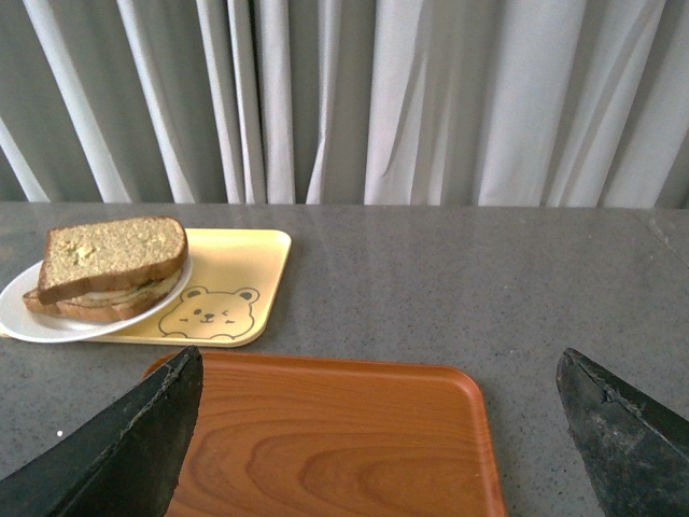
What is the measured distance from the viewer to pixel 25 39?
624 millimetres

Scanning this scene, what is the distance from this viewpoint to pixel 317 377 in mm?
402

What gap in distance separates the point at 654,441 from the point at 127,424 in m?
0.089

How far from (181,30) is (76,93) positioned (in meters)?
0.186

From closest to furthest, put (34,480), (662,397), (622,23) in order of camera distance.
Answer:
(34,480) < (662,397) < (622,23)

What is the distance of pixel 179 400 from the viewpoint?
3.38 inches

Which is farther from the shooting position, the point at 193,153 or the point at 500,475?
the point at 193,153

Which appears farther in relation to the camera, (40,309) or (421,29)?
(421,29)

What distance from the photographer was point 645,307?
48.3 centimetres

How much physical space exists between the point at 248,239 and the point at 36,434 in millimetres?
337

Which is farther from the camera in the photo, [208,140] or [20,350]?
[208,140]

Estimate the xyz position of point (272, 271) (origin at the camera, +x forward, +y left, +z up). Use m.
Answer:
(0.554, 0.092, -0.011)

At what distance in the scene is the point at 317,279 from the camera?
0.537m

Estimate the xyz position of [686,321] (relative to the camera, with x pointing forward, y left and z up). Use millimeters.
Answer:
(462, -372, -63)

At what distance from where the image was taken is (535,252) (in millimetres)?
582

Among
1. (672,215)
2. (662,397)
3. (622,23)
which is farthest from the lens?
(672,215)

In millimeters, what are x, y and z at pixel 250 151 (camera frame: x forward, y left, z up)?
(665, 146, 174)

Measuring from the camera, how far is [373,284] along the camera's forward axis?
526 mm

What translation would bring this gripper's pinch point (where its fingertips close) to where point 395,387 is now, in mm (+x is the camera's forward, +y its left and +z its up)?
(290, -39, -90)

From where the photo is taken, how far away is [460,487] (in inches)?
12.28

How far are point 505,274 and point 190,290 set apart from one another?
393 millimetres

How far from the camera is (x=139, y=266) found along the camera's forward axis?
447mm

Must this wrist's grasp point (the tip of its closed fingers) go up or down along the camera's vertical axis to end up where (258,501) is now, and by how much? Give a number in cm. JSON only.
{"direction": "down", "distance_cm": 14.9}

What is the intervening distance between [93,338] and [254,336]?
6.83 inches

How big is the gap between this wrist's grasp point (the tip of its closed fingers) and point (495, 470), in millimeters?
272

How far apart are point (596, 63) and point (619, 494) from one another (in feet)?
2.069

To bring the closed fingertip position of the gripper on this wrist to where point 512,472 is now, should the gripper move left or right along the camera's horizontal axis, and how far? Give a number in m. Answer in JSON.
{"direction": "right", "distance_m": 0.120}
